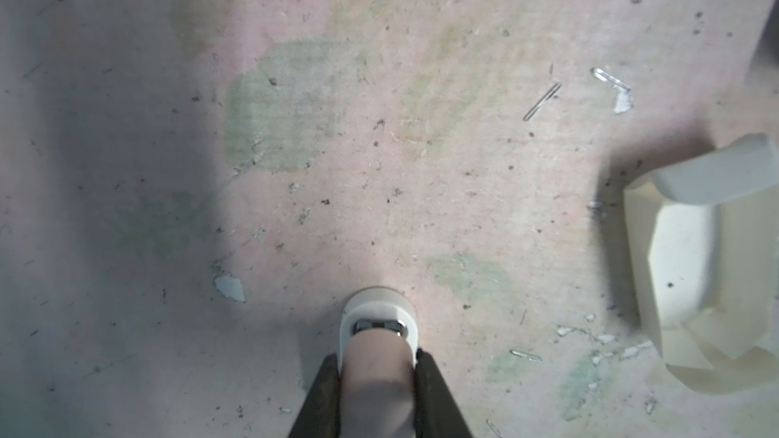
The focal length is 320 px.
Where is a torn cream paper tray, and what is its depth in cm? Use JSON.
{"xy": [689, 312], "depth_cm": 10.7}
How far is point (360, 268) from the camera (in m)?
0.104
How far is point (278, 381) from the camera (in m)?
0.121
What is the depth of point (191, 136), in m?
0.090
